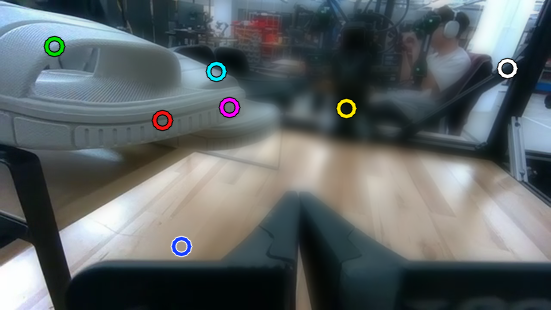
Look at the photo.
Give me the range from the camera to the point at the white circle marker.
24.0 in
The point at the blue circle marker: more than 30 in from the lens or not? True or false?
false
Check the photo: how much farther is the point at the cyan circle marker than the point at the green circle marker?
5.8 in
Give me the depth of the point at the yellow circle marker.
28.5 in
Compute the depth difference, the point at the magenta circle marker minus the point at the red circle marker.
1.1 in
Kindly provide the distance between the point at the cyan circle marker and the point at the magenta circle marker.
5.3 in
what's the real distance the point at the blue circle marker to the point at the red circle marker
10.0 in
